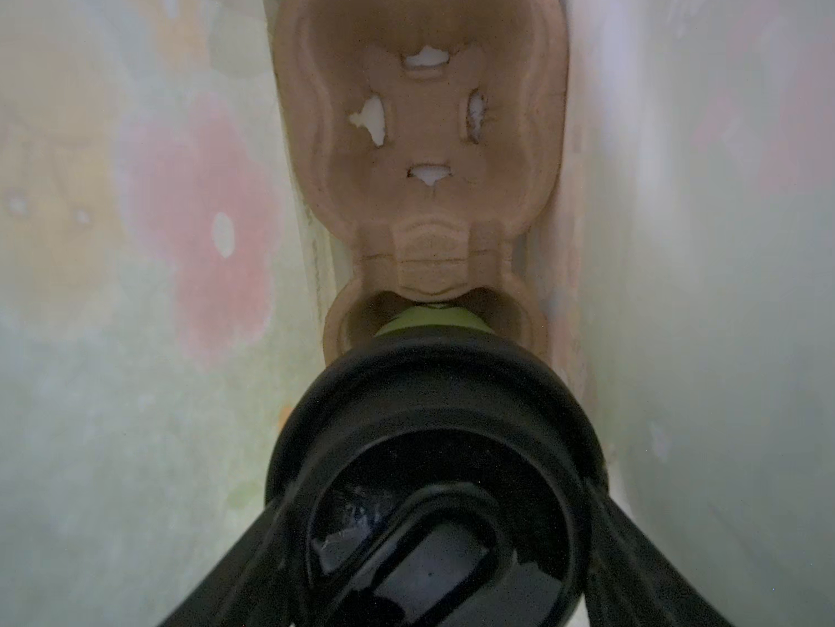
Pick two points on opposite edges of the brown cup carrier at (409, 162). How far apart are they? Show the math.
True size ≈ 10.7 cm
Opposite edges: (292, 162), (559, 162)
Apparent size = 559 - 292 = 267 px
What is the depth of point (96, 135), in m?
0.07
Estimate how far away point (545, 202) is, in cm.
15.6
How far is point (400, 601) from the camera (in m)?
0.08
